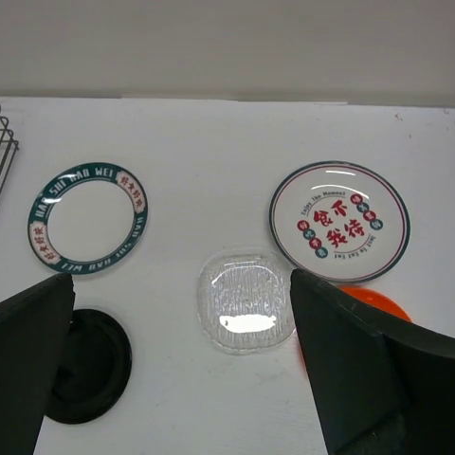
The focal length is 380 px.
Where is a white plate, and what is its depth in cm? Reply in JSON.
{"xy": [338, 218], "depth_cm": 57.0}
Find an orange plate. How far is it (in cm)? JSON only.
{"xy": [370, 294], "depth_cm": 51.0}
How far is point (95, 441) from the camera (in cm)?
48.3
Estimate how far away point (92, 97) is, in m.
0.734
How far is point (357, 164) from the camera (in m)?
0.609
